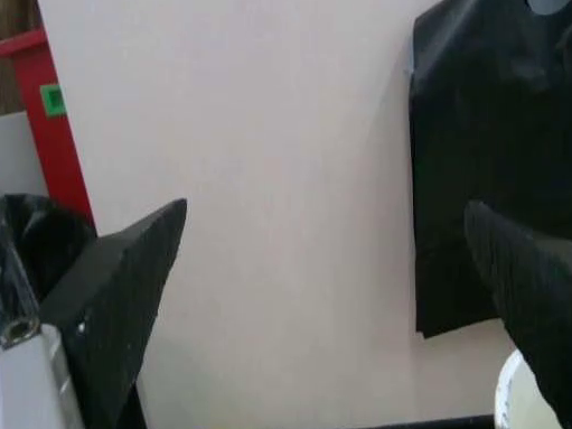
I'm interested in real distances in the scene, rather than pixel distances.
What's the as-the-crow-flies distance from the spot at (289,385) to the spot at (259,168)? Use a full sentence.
From the spot at (289,385) to the spot at (259,168) it is 27.5cm.
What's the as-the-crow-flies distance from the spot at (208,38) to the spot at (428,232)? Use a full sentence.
From the spot at (208,38) to the spot at (428,232) it is 33.1cm.
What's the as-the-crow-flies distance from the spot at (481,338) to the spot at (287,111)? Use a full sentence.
From the spot at (481,338) to the spot at (287,111) it is 39.3cm.
